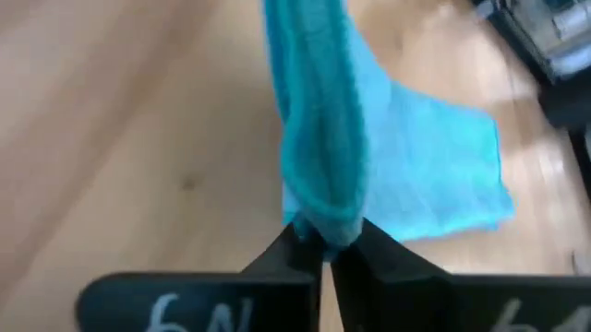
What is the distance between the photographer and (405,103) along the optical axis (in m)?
0.237

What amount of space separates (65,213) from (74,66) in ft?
0.181

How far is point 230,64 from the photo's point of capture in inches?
6.06

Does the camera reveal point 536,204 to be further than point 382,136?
Yes

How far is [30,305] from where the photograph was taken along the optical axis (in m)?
0.084

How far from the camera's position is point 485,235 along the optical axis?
255mm

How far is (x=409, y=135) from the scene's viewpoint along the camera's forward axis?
0.228 m

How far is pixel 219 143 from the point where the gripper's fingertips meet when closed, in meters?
0.060

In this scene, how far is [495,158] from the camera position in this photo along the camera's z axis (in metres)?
0.306

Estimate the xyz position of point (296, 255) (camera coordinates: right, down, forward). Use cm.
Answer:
(0.0, 1.9, 6.4)

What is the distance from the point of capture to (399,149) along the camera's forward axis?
0.214 m

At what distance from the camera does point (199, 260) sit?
114mm

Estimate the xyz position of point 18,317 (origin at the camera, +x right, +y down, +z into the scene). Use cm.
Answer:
(-7.6, 4.2, 8.2)

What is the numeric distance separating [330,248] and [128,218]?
2.83 inches

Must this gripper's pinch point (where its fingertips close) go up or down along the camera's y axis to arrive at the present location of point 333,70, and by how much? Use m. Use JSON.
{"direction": "up", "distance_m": 0.046}

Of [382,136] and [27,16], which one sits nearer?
[27,16]

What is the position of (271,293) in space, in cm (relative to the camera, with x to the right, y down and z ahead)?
(-0.3, 1.5, 3.4)

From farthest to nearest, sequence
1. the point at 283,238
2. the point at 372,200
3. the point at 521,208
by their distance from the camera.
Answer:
the point at 521,208 → the point at 372,200 → the point at 283,238

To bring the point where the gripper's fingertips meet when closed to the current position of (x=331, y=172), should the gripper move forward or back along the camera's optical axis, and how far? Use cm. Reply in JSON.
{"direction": "back", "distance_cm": 2.6}

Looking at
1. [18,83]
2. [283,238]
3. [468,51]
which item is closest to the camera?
[283,238]

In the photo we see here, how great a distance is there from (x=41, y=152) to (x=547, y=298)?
13.0 centimetres

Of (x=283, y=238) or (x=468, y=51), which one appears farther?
(x=468, y=51)

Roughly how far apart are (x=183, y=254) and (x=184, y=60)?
8.7cm

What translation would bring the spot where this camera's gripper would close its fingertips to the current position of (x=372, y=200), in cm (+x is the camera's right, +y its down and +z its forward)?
(3.5, 0.2, 7.1)

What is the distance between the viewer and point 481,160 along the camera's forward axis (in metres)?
0.284

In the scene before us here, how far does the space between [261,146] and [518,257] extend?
0.279 metres

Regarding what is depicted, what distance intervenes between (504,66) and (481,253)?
0.375 meters
